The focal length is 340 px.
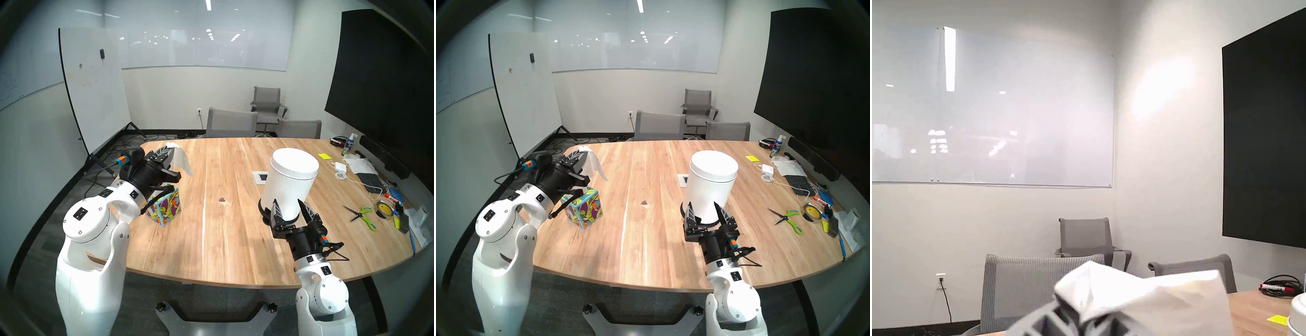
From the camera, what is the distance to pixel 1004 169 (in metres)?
2.695

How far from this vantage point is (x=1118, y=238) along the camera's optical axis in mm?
2891

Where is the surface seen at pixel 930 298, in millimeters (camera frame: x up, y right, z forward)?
(-979, -1213, 2384)

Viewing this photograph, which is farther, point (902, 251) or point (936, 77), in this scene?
point (936, 77)

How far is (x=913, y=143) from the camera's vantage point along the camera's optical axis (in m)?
2.458

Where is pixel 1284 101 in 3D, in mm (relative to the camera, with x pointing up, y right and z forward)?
(287, 810, 1372)

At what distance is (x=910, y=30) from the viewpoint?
252.2 centimetres

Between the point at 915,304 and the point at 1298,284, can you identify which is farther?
the point at 915,304

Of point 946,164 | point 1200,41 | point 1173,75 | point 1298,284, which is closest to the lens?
point 1298,284

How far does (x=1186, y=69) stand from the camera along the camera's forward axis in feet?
7.223

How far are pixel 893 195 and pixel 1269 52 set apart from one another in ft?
8.219

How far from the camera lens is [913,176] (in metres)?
2.435

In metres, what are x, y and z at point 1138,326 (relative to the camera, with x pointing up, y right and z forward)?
(-0.047, 0.015, 0.095)

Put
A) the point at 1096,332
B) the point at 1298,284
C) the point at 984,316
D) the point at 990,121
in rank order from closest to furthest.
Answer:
the point at 1096,332, the point at 984,316, the point at 1298,284, the point at 990,121

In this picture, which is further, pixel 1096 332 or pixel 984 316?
pixel 984 316

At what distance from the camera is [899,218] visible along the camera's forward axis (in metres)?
2.365

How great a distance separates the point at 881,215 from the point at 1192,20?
253.0 cm

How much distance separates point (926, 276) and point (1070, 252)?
1125 millimetres

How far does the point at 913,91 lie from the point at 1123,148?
1724 millimetres

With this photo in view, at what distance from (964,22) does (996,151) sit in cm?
106.7

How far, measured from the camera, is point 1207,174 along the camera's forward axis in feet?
6.441

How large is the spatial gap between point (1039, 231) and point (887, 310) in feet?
4.347

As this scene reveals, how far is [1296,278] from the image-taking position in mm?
1373
